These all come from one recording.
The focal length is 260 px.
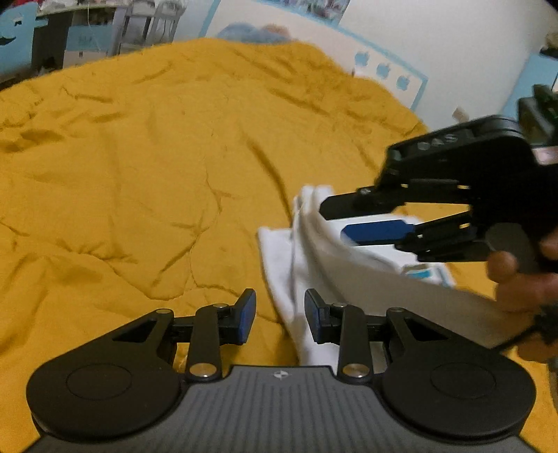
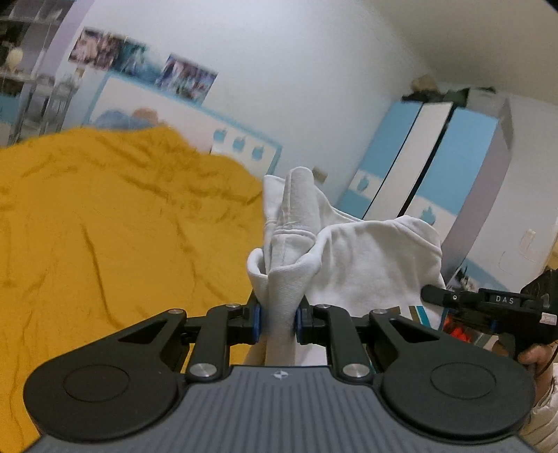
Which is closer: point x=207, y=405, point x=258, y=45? point x=207, y=405
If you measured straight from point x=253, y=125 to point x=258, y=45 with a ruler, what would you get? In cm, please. approx. 67.0 centimetres
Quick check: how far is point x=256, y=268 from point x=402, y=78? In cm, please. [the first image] approx. 181.4 centimetres
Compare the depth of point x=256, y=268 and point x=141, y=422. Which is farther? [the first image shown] point x=256, y=268
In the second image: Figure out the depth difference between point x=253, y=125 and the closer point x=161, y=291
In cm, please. approx. 140.1 centimetres
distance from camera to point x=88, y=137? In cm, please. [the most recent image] approx. 88.4 centimetres
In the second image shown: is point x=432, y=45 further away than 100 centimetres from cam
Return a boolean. true
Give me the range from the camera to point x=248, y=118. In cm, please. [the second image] approx. 183.7 centimetres
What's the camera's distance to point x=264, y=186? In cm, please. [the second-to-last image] approx. 31.7 centimetres
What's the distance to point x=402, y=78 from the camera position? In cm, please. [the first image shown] approx. 139.2 centimetres
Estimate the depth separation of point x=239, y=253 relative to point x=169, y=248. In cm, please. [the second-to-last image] approx. 3.1 centimetres
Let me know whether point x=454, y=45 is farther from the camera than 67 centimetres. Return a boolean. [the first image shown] true
